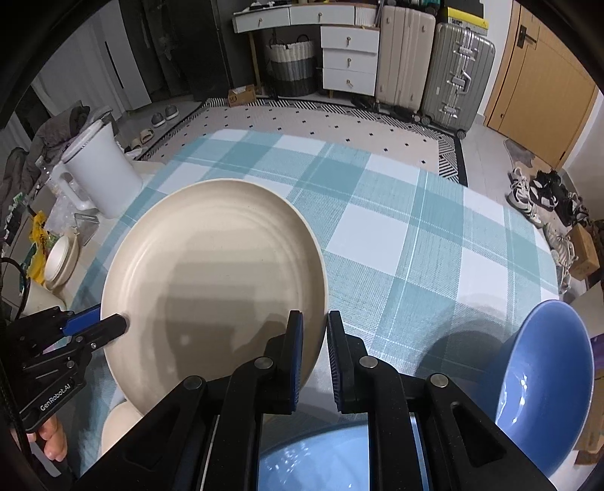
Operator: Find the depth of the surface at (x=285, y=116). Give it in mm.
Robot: Depth: 1300 millimeters.
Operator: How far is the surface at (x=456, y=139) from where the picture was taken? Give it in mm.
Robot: I'd say 1180 millimeters.
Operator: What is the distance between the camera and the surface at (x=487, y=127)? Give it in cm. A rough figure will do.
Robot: Looks like 134 centimeters.
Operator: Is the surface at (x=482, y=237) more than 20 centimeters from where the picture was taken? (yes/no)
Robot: Yes
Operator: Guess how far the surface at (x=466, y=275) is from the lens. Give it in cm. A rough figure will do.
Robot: About 23 centimeters from the camera.
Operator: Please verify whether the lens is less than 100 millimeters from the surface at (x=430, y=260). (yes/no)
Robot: No
